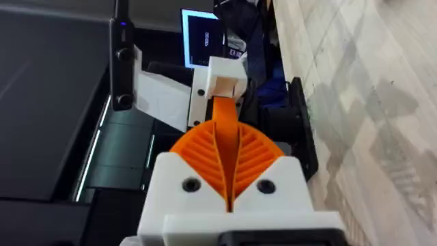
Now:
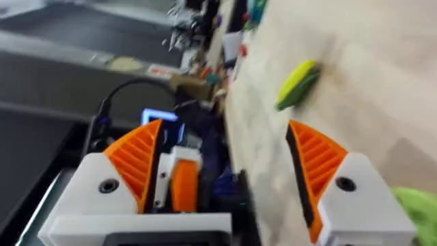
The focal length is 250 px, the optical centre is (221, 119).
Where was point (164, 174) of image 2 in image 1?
[202, 91]
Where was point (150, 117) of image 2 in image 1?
[190, 19]
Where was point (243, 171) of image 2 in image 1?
[296, 80]
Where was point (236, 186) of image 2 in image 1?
[287, 96]
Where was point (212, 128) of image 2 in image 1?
[257, 27]
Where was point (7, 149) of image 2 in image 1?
[66, 60]
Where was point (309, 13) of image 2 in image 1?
out of view
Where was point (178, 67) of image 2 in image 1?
out of view
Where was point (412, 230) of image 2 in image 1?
on the gripper
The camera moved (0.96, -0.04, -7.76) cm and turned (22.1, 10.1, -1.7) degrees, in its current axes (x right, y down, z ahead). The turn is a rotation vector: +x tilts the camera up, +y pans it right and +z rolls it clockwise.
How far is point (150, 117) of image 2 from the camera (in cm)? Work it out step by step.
In image 1: (190, 19)
Lens distortion: small
Corrected for the turn = (190, 19) rotated by (-22.1, -10.1, 1.7) degrees = (149, 117)
Disparity in x = 149 − 150 = -1 px, too small to triangulate
Estimated depth ≈ 223.4 cm
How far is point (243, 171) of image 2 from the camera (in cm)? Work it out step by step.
In image 1: (296, 80)
Lens distortion: small
Corrected for the turn = (296, 80) rotated by (-22.1, -10.1, 1.7) degrees = (250, 179)
Disparity in y = 179 − 171 = 8 px, too small to triangulate
Estimated depth ≈ 59.1 cm
